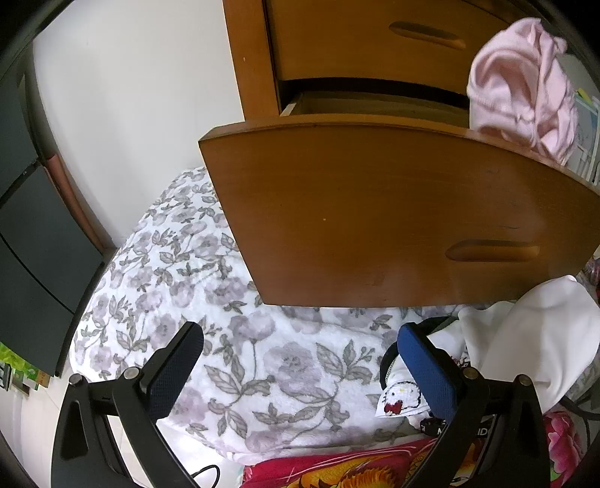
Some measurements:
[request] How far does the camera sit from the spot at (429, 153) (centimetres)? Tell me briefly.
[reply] Depth: 8.3cm.
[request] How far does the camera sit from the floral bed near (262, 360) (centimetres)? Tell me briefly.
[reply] Depth: 27.8cm.
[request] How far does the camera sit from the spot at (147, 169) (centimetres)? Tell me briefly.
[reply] Depth: 74.4cm.
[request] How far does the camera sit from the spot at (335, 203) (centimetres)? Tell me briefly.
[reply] Depth: 11.1cm.
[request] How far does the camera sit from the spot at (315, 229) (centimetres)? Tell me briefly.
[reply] Depth: 12.5cm.
